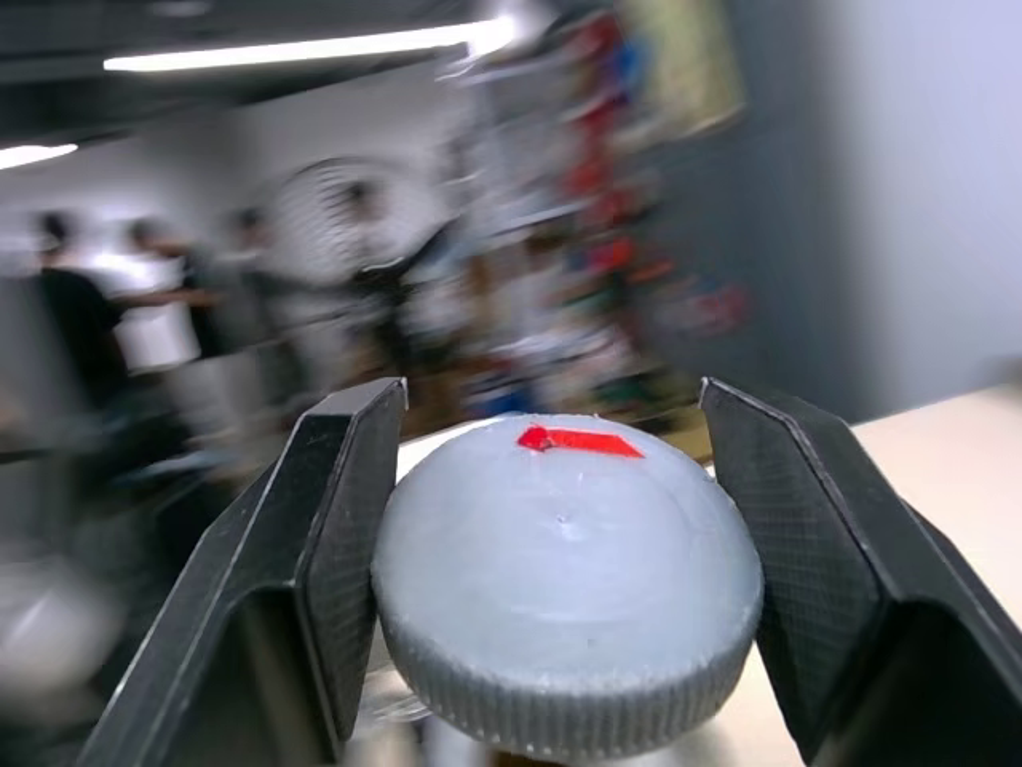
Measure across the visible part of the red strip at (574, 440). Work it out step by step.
Actual size: about 1.5 cm
Opposite edges: (521, 437), (629, 444)
Size in pixels = sqrt((629 - 521)^2 + (444 - 437)^2) = 108 px
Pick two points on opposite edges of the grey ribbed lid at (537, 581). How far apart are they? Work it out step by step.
Actual size: about 4.3 cm
Opposite edges: (376, 549), (754, 624)
Size in pixels = sqrt((754 - 376)^2 + (624 - 549)^2) = 385 px
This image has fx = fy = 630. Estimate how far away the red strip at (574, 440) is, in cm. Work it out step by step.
Distance = focal length * actual size / size in pixels = 630 * 1.5 / 108 = 8.8 cm
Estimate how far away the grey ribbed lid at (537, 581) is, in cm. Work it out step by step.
Distance = focal length * actual size / size in pixels = 630 * 4.3 / 385 = 7.0 cm
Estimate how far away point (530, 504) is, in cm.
7.7
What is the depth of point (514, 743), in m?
0.062
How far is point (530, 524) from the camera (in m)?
0.074
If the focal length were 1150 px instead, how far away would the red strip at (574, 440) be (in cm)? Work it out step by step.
Distance = focal length * actual size / size in pixels = 1150 * 1.5 / 108 = 16.0 cm
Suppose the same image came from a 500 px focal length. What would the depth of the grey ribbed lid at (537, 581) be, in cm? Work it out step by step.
Distance = focal length * actual size / size in pixels = 500 * 4.3 / 385 = 5.6 cm
